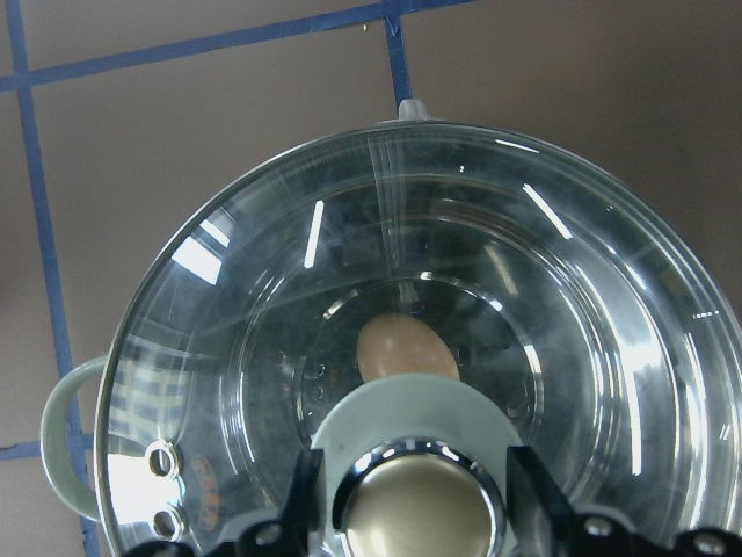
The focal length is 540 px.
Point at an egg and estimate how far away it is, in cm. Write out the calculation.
Location: (398, 345)
Opposite edges: (357, 348), (445, 345)
Apparent size = √((445 − 357)² + (348 − 345)²) = 88 px
Physical size ≈ 4.3 cm
Distance from the camera = focal length × physical size ÷ apparent size = 540 × 4.3 ÷ 88 = 26.4 cm
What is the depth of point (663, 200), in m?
0.320
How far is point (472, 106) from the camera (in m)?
0.328
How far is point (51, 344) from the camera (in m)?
0.347
